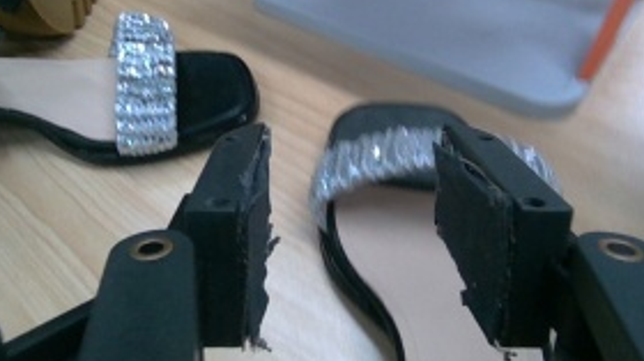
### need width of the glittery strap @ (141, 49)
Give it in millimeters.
A gripper closing on the glittery strap @ (141, 49) needs an opening of about 29 millimeters.

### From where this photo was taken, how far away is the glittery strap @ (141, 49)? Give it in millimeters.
From the lens, the glittery strap @ (141, 49) is about 269 millimeters away.

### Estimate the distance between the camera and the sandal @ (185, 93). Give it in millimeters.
As far as I can tell, the sandal @ (185, 93) is 279 millimeters from the camera.

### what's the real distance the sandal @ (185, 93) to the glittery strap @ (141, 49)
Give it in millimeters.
The distance from the sandal @ (185, 93) to the glittery strap @ (141, 49) is 33 millimeters.

